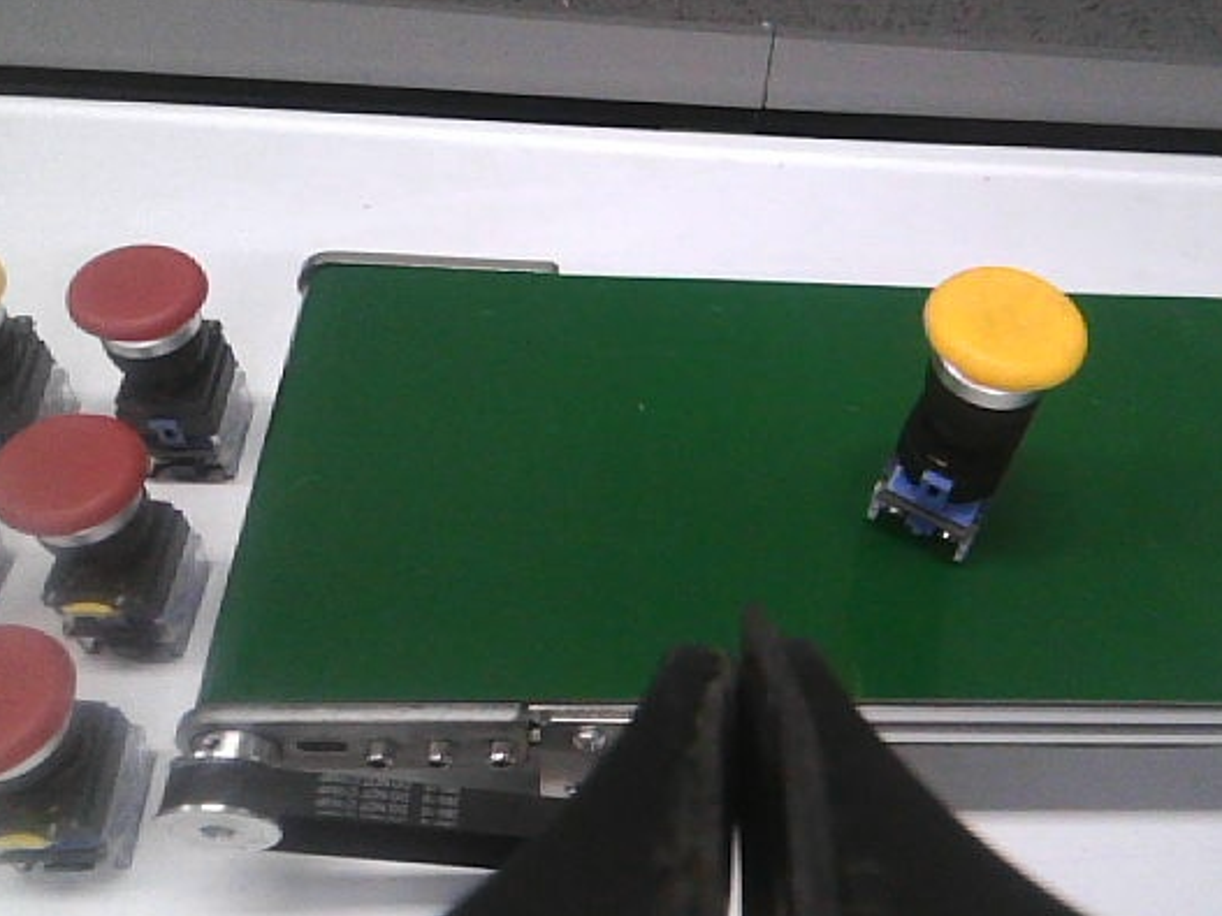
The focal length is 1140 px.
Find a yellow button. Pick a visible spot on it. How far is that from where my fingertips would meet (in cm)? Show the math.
Where the fingertips would meet: pixel (728, 786), depth ~ 11.6 cm
Yellow button: pixel (1005, 328), depth ~ 26.6 cm
Forward = object depth - fingertip depth = 26.6 - 11.6 = 15.0 cm
Right of the fingertips ~ 6.4 cm
Down from the fingertips ~ -6.4 cm
Straight-line distance = sqrt(forward**2 + right**2 + down**2) = sqrt(15.0**2 + 6.4**2 + (-6.4)**2) = 17.5 cm
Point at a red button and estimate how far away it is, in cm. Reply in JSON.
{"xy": [135, 293], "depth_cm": 34.2}
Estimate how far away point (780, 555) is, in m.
0.313
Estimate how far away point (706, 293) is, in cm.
37.1
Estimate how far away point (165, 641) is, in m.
0.347
